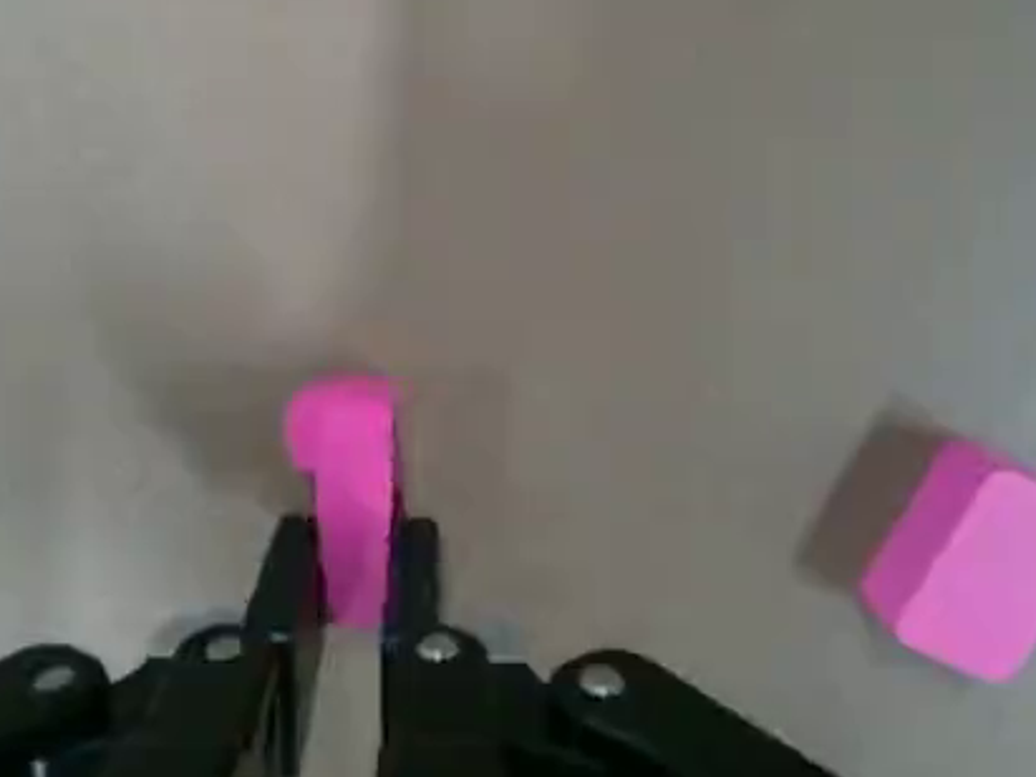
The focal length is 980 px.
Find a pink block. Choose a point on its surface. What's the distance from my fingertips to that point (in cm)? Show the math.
Where the fingertips would meet: at (361, 571), depth ≈ 15.6 cm
Pink block: at (971, 578), depth ≈ 15.3 cm
Forward = object depth − fingertip depth = 15.3 − 15.6 = -0.3 cm
Right of the fingertips ≈ 9.7 cm
Down from the fingertips ≈ 0.1 cm
Total distance = √(forward² + right² + down²) = √((-0.3)² + 9.7² + 0.1²) = 9.7 cm
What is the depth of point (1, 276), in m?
0.152
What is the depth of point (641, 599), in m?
0.166
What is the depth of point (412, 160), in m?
0.151
